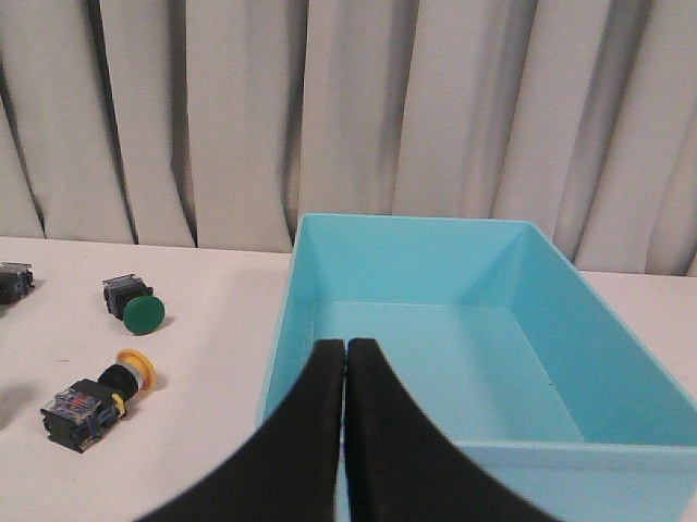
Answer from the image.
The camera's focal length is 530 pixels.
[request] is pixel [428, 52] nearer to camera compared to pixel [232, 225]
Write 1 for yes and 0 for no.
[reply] 1
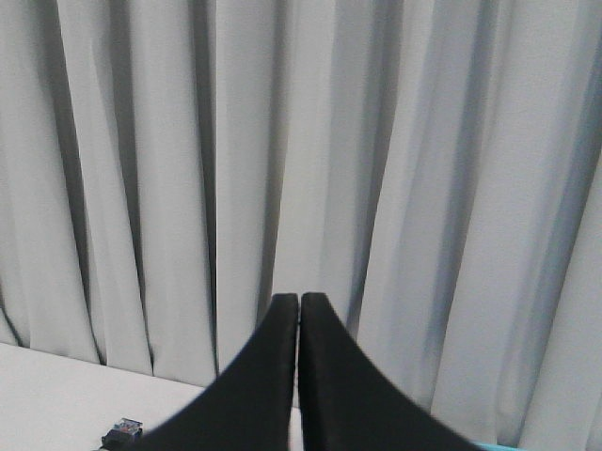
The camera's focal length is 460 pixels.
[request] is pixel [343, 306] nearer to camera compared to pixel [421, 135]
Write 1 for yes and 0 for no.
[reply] 0
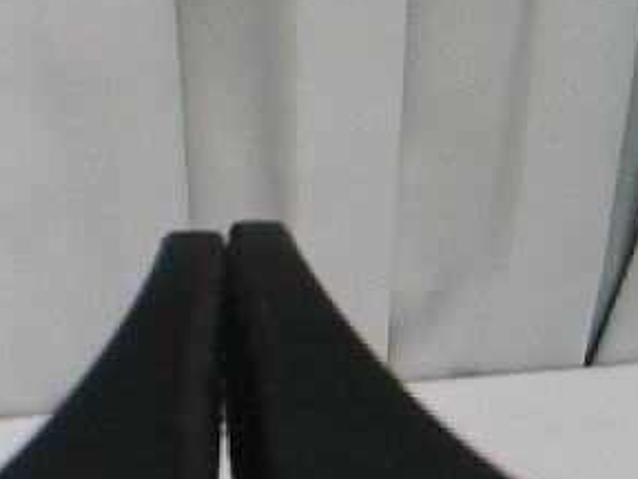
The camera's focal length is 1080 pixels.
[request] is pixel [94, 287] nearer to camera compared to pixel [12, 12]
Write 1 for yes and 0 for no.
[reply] 0
